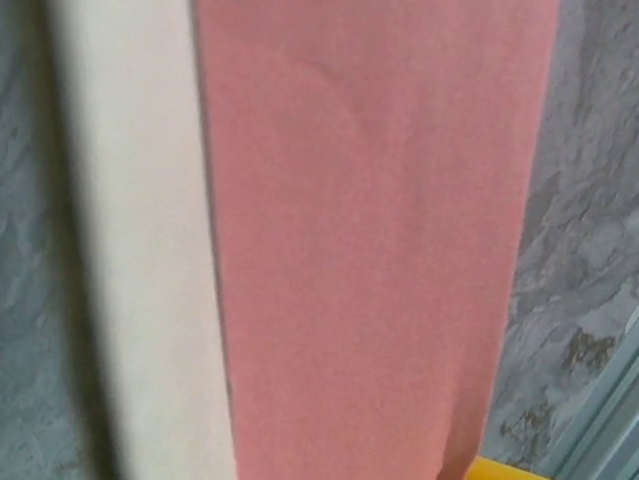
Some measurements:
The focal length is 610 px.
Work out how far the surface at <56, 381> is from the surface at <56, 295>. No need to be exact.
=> 36 millimetres
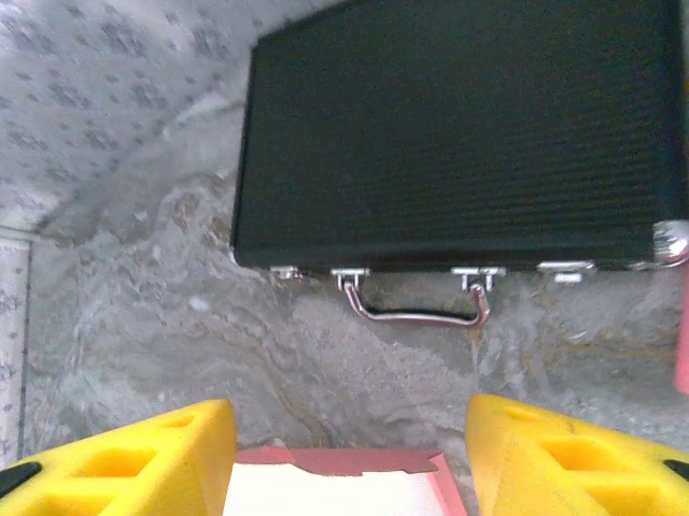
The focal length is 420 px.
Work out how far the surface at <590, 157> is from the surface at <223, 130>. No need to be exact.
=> 391 millimetres
